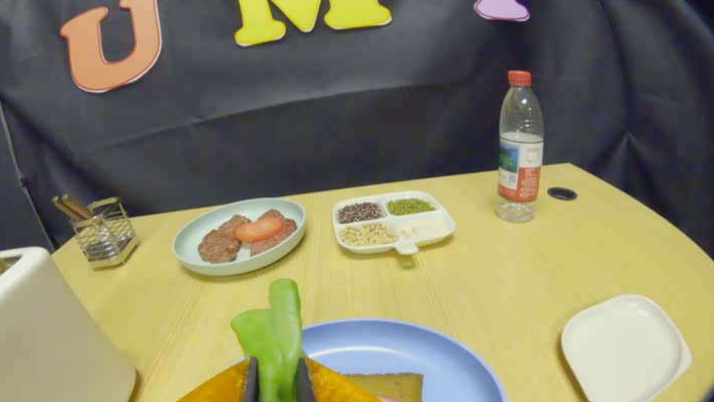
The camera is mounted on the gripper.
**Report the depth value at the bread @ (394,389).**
Approx. 18cm.

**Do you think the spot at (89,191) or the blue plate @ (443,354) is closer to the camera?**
The blue plate @ (443,354).

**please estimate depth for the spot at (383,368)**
Approx. 22cm.

